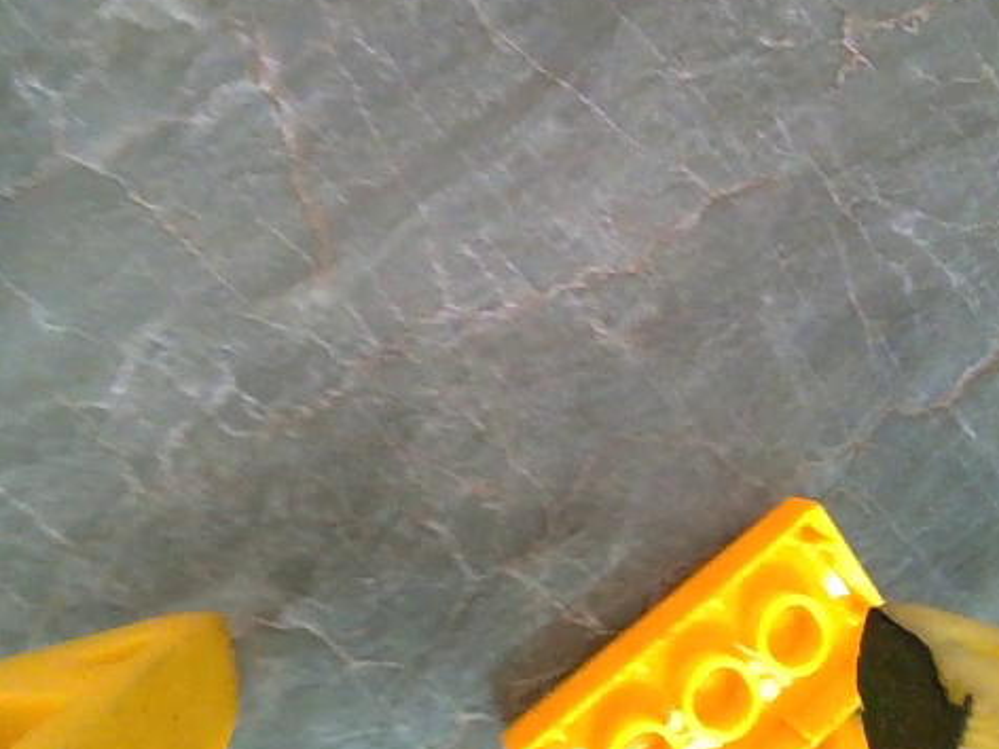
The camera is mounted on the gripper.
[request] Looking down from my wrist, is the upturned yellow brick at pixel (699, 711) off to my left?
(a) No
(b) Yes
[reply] (a) No
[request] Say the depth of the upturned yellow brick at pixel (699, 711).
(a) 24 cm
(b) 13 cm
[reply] (b) 13 cm
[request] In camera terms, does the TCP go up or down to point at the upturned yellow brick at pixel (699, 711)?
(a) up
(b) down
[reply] (b) down
